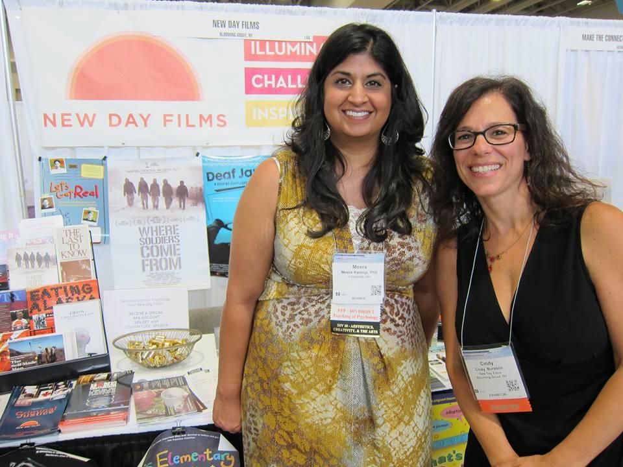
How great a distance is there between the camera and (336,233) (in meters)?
1.13

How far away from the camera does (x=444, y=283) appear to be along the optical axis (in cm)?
119

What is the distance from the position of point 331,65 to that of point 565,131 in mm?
1866

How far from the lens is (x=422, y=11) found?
7.30 ft

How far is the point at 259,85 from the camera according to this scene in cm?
214

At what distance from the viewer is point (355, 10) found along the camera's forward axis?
7.06 ft

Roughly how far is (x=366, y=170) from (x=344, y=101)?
0.65ft

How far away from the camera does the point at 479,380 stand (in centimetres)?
111

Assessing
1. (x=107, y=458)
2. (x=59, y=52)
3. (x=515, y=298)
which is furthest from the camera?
(x=59, y=52)

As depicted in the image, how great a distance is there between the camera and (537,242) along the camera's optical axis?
1.01 meters

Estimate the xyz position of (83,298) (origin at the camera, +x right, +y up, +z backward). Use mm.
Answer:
(-908, -260, -1824)

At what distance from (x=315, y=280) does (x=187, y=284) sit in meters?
1.25

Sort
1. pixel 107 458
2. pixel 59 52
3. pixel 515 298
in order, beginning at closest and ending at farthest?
1. pixel 515 298
2. pixel 107 458
3. pixel 59 52

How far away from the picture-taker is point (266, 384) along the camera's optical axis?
1185 millimetres

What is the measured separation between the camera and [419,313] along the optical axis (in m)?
1.35

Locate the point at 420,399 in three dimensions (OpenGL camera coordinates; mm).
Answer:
(285, -433, -1193)

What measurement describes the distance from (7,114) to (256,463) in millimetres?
1779

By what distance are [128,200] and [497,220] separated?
1.65m

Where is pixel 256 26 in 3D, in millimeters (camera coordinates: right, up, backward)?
(-251, 939, -2076)

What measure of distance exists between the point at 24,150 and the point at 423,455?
2032 millimetres

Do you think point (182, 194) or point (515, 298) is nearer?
point (515, 298)

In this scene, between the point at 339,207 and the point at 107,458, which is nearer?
the point at 339,207

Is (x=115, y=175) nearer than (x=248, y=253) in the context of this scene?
No
